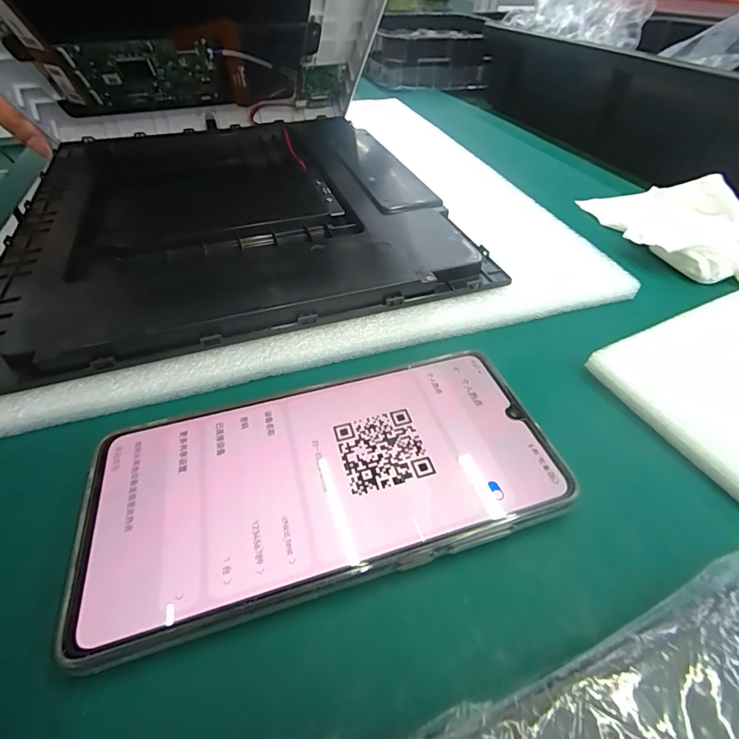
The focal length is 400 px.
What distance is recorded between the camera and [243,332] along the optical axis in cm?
17.2

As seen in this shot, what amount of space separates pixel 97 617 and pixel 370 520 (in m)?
0.075

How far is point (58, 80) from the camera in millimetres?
273

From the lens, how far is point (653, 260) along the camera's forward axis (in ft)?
0.767

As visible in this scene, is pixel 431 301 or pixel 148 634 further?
pixel 431 301

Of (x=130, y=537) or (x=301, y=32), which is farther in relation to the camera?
(x=301, y=32)

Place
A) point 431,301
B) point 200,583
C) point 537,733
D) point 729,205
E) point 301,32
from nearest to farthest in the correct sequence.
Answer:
1. point 537,733
2. point 200,583
3. point 431,301
4. point 729,205
5. point 301,32

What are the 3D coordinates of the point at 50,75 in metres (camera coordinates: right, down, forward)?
(-0.215, -0.198, 0.269)

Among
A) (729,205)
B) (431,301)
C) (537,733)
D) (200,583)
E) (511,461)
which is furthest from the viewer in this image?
(729,205)

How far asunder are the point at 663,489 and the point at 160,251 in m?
0.249

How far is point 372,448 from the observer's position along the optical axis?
0.137m

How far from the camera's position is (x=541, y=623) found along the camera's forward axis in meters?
0.109

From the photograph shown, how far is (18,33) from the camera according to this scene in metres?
0.233

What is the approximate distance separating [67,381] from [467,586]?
0.163 m

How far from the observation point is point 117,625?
0.101m

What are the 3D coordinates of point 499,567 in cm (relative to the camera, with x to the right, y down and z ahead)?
(3.9, 5.9, 11.9)

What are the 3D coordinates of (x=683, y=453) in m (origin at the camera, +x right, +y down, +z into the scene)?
(0.112, 0.030, 0.143)

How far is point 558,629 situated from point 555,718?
2.5cm

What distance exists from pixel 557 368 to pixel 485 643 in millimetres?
115

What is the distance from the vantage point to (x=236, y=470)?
0.132 m

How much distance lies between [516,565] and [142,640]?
0.103 meters

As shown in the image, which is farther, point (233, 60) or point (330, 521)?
point (233, 60)

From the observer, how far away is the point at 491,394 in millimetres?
152
